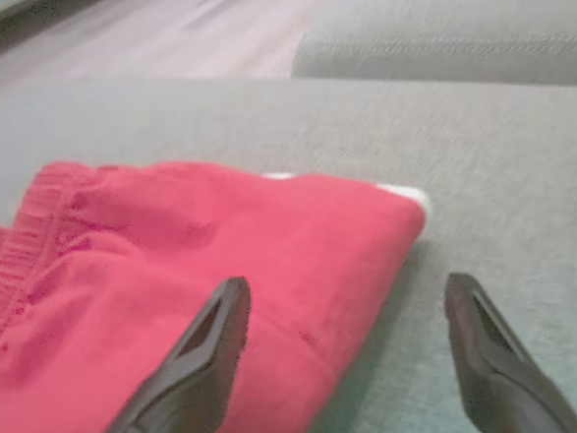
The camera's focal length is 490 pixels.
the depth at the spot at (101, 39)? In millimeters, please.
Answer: It's roughly 1934 millimeters from the lens.
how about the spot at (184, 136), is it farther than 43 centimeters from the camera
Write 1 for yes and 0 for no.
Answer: 0
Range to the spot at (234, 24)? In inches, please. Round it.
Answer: Around 69 inches.
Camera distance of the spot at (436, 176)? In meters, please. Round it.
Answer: The spot at (436, 176) sits about 0.21 meters away.
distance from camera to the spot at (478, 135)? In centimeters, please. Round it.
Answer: 24 centimeters from the camera.
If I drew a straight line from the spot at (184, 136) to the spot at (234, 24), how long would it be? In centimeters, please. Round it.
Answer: About 158 centimeters, straight-line.
